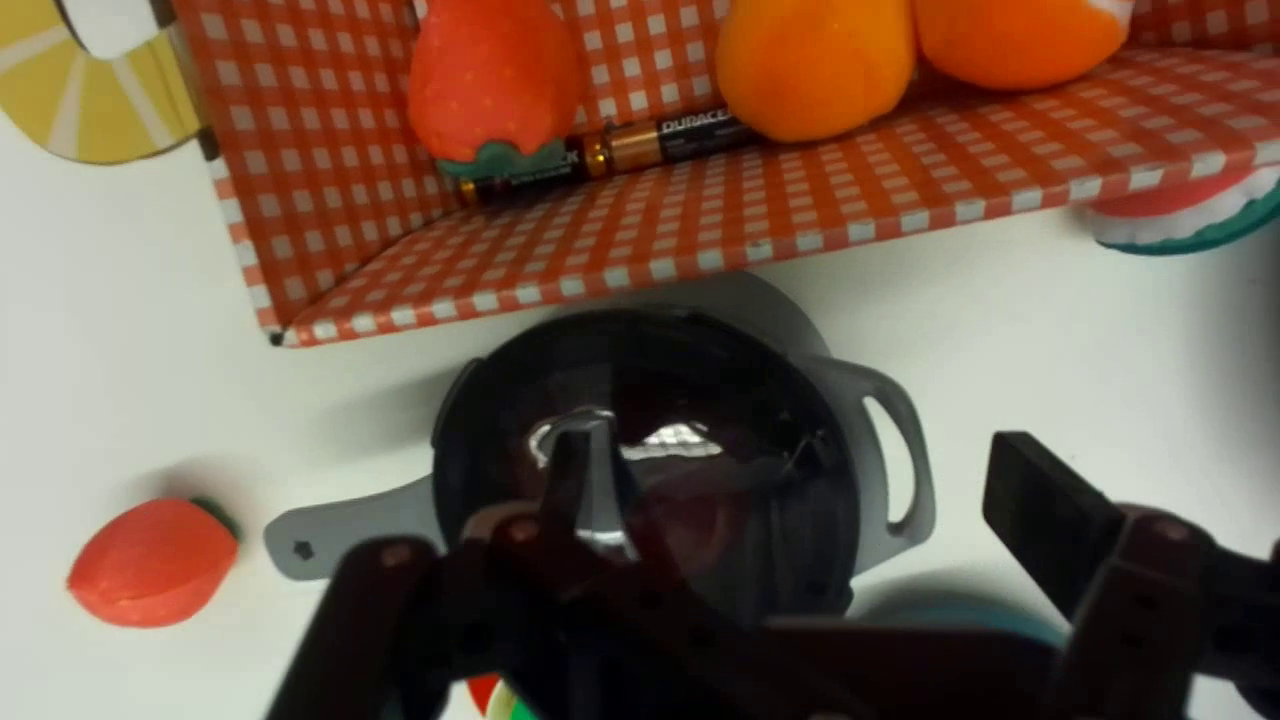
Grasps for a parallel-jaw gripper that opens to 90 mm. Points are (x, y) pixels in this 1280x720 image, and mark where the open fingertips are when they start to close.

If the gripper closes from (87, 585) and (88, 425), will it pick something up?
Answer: No

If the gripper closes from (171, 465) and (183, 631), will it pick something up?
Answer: Yes

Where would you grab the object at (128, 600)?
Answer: [[84, 501], [271, 603]]

